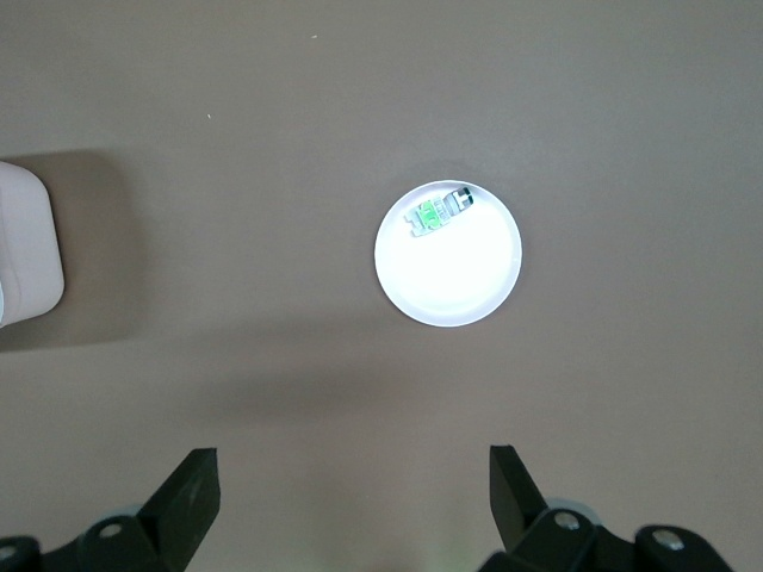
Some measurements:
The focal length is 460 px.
| width across the white plate | 18.5 cm |
| dist the white plate at (446, 277) to the green component at (427, 213) | 8.8 cm |
| the white plate camera distance | 59.9 cm |
